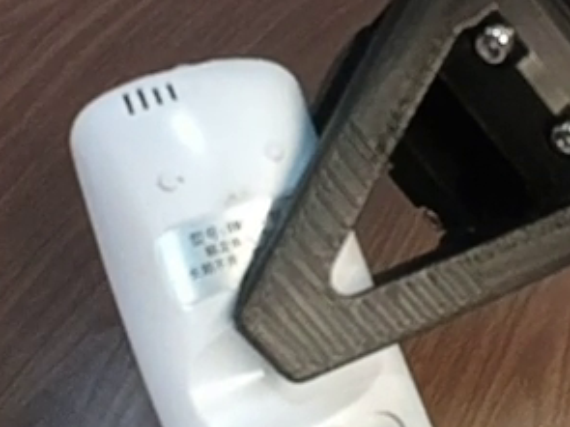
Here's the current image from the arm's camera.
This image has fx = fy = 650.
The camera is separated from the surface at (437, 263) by 101 mm.
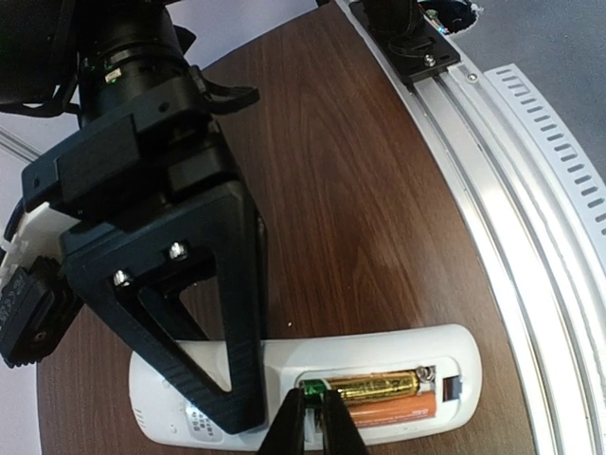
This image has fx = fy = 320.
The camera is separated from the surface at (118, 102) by 93 mm.
